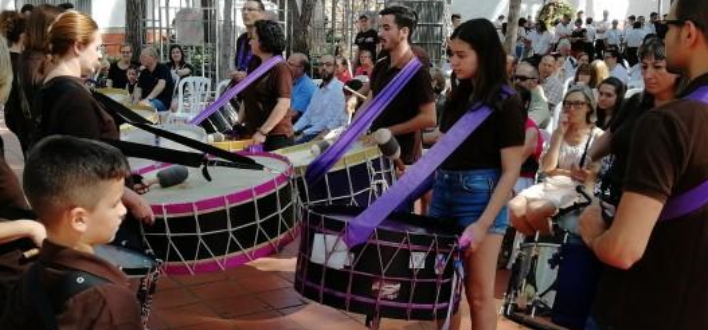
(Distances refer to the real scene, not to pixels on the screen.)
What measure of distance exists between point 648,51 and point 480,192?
1.06 metres

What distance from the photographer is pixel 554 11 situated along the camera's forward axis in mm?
27038

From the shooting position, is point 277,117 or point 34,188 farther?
point 277,117

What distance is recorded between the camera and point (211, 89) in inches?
454

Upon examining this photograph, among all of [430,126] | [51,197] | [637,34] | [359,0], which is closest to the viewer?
[51,197]

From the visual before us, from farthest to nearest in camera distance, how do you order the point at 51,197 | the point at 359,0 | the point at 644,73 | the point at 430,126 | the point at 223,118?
the point at 359,0 → the point at 223,118 → the point at 430,126 → the point at 644,73 → the point at 51,197

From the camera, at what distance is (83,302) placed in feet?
5.13

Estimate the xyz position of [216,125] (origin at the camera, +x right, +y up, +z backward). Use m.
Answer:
(-1.15, 0.33, -6.61)

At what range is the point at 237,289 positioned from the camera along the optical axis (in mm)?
4931

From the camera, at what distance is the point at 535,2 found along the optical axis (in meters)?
30.6

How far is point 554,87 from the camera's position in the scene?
869 centimetres

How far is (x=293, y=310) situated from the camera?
4.60 metres

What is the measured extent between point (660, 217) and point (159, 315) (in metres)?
3.19

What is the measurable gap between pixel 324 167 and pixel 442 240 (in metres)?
0.88

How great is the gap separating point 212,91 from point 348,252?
336 inches

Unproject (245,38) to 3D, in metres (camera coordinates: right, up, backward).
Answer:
(-1.06, 1.23, -7.70)

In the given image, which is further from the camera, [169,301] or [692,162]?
[169,301]

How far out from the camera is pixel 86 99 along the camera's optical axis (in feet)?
8.99

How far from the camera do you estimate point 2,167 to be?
2.28 metres

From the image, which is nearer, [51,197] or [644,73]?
[51,197]

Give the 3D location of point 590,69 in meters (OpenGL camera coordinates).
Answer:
(2.48, 1.01, -8.54)

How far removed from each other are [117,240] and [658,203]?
75.3 inches

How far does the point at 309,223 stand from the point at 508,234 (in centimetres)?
288
